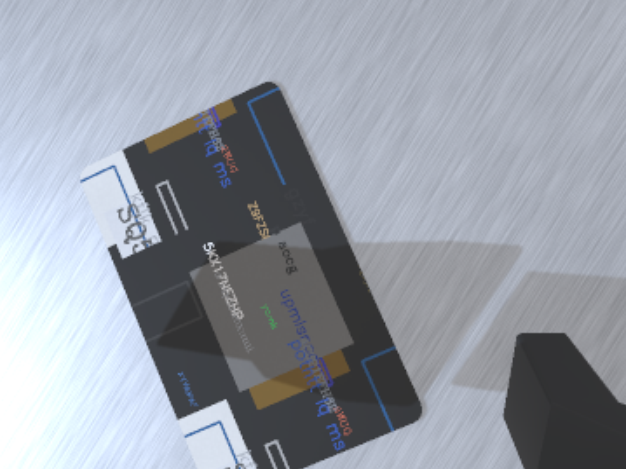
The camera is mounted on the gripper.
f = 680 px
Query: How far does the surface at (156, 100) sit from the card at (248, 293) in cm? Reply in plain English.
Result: 5.2 cm or so.
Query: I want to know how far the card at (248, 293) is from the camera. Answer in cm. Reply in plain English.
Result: Depth: 16.1 cm.
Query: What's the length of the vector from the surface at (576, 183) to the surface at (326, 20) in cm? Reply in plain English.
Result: 6.9 cm
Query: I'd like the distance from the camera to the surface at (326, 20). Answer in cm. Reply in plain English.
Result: The depth is 16.1 cm.
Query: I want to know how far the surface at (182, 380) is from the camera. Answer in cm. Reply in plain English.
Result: Approximately 16.3 cm.
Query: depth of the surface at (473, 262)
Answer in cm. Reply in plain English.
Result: The camera is 15.7 cm from the surface at (473, 262).
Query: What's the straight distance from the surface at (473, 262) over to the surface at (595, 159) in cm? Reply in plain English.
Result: Roughly 3.6 cm in a straight line.
